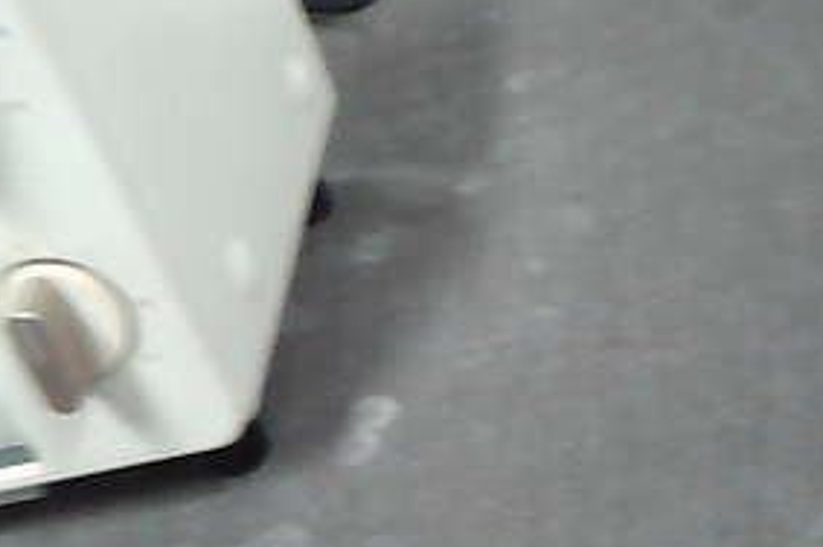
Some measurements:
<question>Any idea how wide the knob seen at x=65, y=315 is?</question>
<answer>0.029 m.</answer>
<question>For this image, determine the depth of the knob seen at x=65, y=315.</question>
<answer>0.329 m.</answer>
